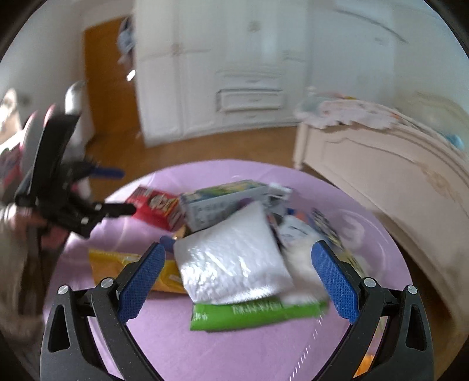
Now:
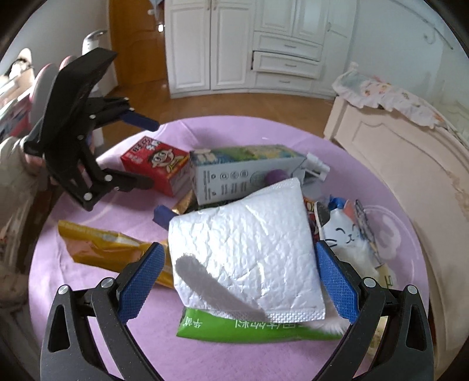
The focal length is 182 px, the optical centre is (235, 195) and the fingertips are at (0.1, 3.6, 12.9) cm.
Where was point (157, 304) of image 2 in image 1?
[171, 309]
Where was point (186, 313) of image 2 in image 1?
[195, 309]
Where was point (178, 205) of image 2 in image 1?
[175, 236]
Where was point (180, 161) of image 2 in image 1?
[172, 202]
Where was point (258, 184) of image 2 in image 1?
[233, 210]
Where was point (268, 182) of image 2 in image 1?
[240, 207]
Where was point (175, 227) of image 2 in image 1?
[178, 247]
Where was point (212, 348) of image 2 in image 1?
[220, 338]
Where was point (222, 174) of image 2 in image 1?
[206, 207]
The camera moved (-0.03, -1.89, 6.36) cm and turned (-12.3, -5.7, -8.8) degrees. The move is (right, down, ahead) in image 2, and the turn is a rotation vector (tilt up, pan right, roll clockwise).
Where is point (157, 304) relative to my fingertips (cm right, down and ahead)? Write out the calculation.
Same point in image 1: (171, 309)
Lens distortion: noticeable, but triangulation still works here
Corrected for the turn = (171, 309) rotated by (12.3, 5.7, 8.8) degrees = (184, 250)
Parallax in y = 250 − 304 = -54 px
Pixels from centre = 250 − 195 = 55 px
Depth = (focal length × move down − pixels from centre × move ahead) / parallax = (182 × (-1.89) − 55 × 6.36) / (-54) = (-343.98 − 349.8) / (-54) = -693.78 / (-54) = 12.8 cm
Right of the camera ≈ -6.9 cm
Down from the camera ≈ 9.7 cm
From the fingertips = (right, down, depth) − fingertips = (-6.9, 9.7, 12.8) − (0.1, 3.6, 12.9) = (-7.0, 6.1, -0.1) cm
If I closed now, would that point be between the fingertips? no
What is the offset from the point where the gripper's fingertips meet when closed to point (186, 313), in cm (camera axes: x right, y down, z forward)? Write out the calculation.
Same point in image 1: (195, 309)
Lens distortion: noticeable, but triangulation still works here
Corrected for the turn = (195, 309) rotated by (12.3, 5.7, 8.8) degrees = (204, 254)
Parallax in y = 254 − 313 = -59 px
Pixels from centre = 254 − 195 = 59 px
Depth = (focal length × move down − pixels from centre × move ahead) / parallax = (182 × (-1.89) − 59 × 6.36) / (-59) = (-343.98 − 375.24) / (-59) = -719.22 / (-59) = 12.2 cm
Right of the camera ≈ -4.0 cm
Down from the camera ≈ 9.7 cm
From the fingertips = (right, down, depth) − fingertips = (-4.0, 9.7, 12.2) − (0.1, 3.6, 12.9) = (-4.1, 6.1, -0.7) cm
If I closed now, would that point be between the fingertips? no
